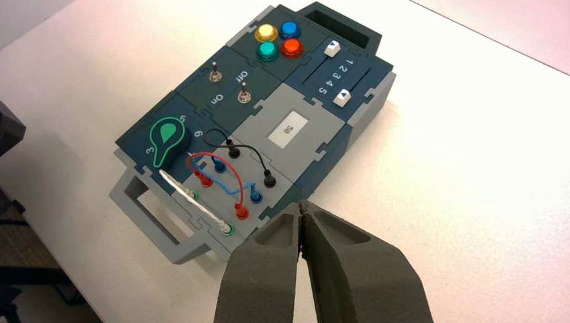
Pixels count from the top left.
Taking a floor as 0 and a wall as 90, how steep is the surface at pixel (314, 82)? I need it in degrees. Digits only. 1
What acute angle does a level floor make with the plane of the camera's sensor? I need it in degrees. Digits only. 23
